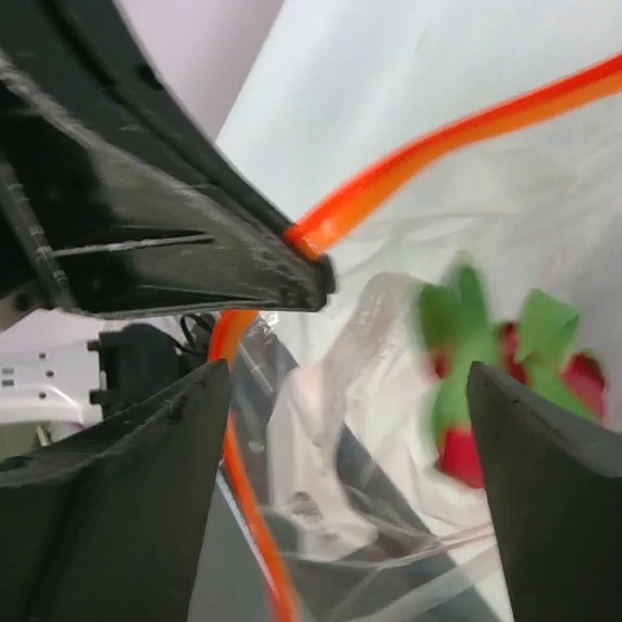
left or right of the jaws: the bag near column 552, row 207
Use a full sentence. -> In this image, the bag sits on the gripper's right.
